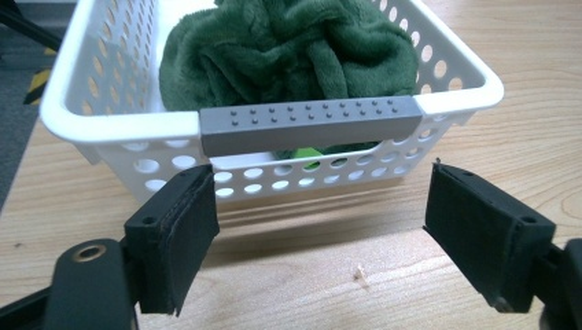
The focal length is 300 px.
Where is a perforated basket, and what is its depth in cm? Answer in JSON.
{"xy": [168, 139], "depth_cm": 9.4}
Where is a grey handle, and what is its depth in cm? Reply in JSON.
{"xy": [275, 127], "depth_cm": 9.8}
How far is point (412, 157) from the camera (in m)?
0.161
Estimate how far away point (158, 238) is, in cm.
6.3
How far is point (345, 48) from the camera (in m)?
0.165
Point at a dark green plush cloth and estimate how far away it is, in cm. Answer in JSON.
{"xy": [255, 51], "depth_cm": 14.8}
